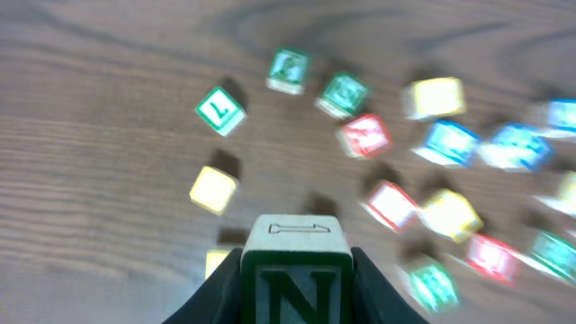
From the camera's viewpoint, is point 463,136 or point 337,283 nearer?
point 337,283

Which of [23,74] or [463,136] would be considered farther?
[23,74]

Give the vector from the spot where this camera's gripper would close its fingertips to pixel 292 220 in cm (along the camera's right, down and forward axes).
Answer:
(0.2, -1.4, 0.1)

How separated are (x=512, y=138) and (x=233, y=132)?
0.256 metres

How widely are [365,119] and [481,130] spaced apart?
129 mm

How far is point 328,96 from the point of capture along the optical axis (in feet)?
0.849

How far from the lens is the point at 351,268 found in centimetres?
7.5

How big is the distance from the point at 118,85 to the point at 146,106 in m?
0.035

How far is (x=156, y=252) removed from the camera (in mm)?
278

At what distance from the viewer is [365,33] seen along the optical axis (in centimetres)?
29.3

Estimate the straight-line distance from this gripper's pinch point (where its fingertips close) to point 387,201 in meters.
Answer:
0.181

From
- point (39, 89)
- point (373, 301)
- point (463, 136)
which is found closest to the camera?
point (373, 301)

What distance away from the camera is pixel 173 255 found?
0.912 feet

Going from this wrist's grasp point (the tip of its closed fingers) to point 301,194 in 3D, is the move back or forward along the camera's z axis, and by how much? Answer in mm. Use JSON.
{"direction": "forward", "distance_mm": 188}

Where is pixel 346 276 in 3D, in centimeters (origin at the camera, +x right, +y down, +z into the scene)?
(1.4, 2.9, 7.4)

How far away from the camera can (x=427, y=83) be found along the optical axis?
261 millimetres

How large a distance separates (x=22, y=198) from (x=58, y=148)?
0.191ft

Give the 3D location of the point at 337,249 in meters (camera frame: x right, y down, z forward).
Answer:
(0.012, 0.023, 0.077)

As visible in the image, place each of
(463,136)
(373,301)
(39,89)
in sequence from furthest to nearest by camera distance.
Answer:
(39,89) → (463,136) → (373,301)

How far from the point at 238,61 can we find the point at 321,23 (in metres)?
0.092

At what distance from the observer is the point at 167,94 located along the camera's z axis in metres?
0.286

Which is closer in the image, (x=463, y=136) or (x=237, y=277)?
(x=237, y=277)

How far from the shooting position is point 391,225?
0.836 feet

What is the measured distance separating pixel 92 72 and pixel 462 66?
37.0 centimetres

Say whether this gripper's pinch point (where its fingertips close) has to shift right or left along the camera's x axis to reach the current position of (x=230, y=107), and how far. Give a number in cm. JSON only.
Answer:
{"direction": "left", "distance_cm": 5.1}

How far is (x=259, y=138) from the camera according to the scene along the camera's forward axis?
286 mm

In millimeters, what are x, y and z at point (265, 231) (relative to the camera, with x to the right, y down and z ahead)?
(-7, 21, 87)
